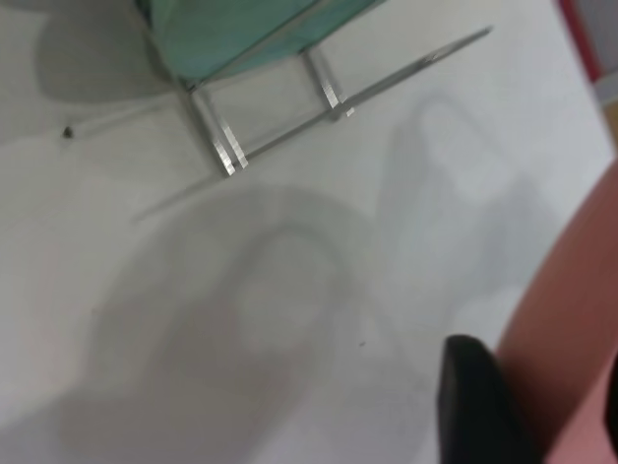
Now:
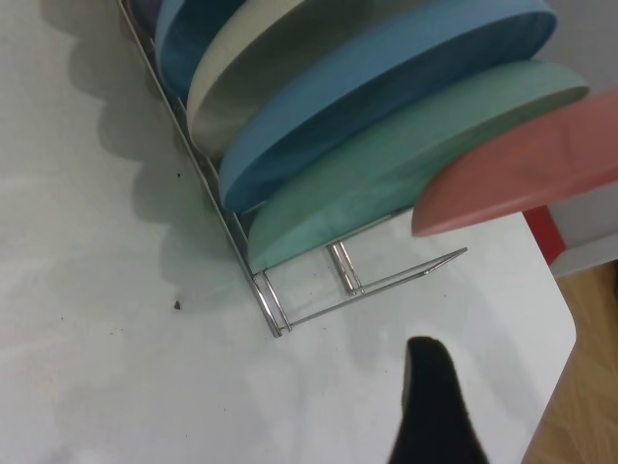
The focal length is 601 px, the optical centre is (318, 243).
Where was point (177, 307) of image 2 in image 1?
[67, 136]
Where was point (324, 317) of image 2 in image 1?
[296, 149]
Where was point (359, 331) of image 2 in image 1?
[347, 166]
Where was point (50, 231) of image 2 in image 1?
out of view
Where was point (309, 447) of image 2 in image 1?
[280, 310]
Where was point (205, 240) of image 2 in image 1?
[107, 41]
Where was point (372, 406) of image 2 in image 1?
[365, 257]
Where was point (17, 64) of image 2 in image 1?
out of view
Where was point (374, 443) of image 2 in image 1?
[368, 300]
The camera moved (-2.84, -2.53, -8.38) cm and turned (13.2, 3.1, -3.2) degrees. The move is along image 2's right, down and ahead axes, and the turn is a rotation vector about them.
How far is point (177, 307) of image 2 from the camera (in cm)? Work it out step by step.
In image 1: (67, 136)
Lens distortion: small
Corrected for the turn = (67, 136) rotated by (-13.2, -3.1, 3.2) degrees = (35, 260)
Parallax in x = 35 - 177 = -142 px
Pixels from centre = 35 - 318 = -283 px
Depth = (focal length × move right - pixels from centre × move ahead) / parallax = (601 × (-2.84) - (-283) × (-8.38)) / (-142) = (-1706.84 - 2371.54) / (-142) = -4078.38 / (-142) = 28.7 cm
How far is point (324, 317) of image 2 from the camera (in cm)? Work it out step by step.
In image 1: (296, 149)
Lens distortion: small
Corrected for the turn = (296, 149) rotated by (-13.2, -3.1, 3.2) degrees = (265, 286)
Parallax in x = 265 - 324 = -59 px
Pixels from centre = 265 - 318 = -53 px
Depth = (focal length × move right - pixels from centre × move ahead) / parallax = (601 × (-2.84) - (-53) × (-8.38)) / (-59) = (-1706.84 - 444.14) / (-59) = -2150.98 / (-59) = 36.5 cm
